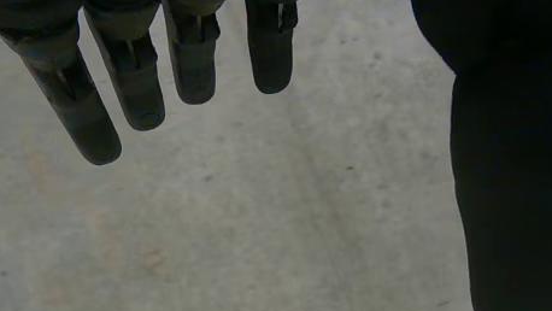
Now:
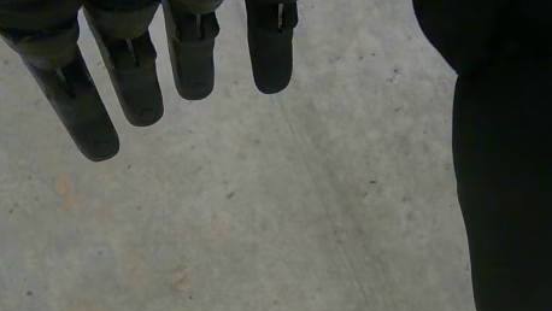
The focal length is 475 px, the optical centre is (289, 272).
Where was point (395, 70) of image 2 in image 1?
[377, 56]
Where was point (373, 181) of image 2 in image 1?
[350, 167]
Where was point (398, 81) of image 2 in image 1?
[379, 67]
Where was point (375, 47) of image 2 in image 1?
[356, 32]
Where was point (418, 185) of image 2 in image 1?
[395, 172]
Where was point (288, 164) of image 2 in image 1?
[267, 148]
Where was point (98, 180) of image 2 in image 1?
[73, 160]
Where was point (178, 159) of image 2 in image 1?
[156, 141]
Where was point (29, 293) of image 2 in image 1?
[4, 274]
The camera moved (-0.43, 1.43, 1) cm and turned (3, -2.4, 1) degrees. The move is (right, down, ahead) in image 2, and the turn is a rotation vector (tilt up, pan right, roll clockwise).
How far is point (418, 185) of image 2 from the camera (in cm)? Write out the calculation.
Match in image 1: (395, 172)
Lens distortion: small
Without the rotation = (395, 172) rotated by (-3, 2.4, -1) degrees = (413, 195)
Disparity in y = 195 − 185 = 10 px
Pixels from centre = 195 − 272 = -77 px
Depth = (focal length × move down − pixels from centre × move ahead) ÷ disparity = (475 × 1.43 − (-77) × 1) ÷ 10 = (679.25 − (-77)) ÷ 10 = 756.25 ÷ 10 = 75.6 cm
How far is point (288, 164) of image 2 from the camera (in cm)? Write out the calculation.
Match in image 1: (267, 148)
Lens distortion: small
Without the rotation = (267, 148) rotated by (-3, 2.4, -1) degrees = (285, 175)
Disparity in y = 175 − 164 = 11 px
Pixels from centre = 175 − 272 = -97 px
Depth = (focal length × move down − pixels from centre × move ahead) ÷ disparity = (475 × 1.43 − (-97) × 1) ÷ 11 = (679.25 − (-97)) ÷ 11 = 776.25 ÷ 11 = 70.6 cm
